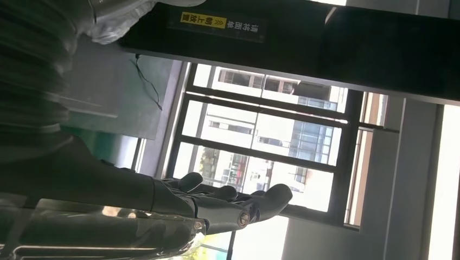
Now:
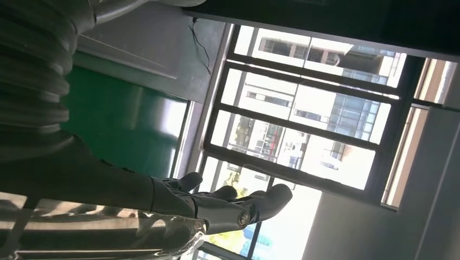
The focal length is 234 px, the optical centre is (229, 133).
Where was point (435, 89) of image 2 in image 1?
[376, 113]
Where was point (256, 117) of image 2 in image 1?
[219, 147]
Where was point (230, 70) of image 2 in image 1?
[190, 102]
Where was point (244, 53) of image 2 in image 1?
[204, 85]
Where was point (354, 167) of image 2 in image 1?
[316, 190]
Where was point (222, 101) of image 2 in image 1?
[183, 133]
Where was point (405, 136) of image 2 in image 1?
[357, 157]
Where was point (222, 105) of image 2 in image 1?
[183, 137]
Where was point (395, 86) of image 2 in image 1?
[343, 111]
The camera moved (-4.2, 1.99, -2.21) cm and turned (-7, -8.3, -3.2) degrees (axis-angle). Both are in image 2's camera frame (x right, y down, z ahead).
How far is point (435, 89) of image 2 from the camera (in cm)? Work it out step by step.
In image 1: (376, 113)
Lens distortion: small
Corrected for the turn = (376, 113) rotated by (7, 8.3, 3.2) degrees = (434, 90)
Parallax in x = 434 - 435 = -1 px, too small to triangulate
Depth ≈ 222.4 cm
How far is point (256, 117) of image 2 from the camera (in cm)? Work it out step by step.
In image 1: (219, 147)
Lens distortion: small
Corrected for the turn = (219, 147) rotated by (7, 8.3, 3.2) degrees = (253, 119)
Parallax in x = 253 - 256 = -3 px, too small to triangulate
Depth ≈ 293.7 cm
